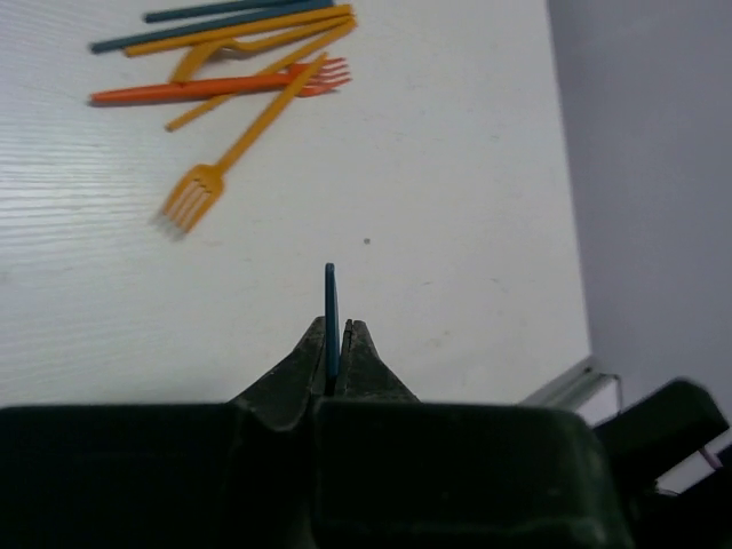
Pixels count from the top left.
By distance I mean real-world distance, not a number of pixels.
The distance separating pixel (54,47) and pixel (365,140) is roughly 0.210 meters.
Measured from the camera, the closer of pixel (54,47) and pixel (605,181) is pixel (54,47).
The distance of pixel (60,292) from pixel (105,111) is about 0.097 meters.
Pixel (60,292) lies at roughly 0.215 meters from the camera.
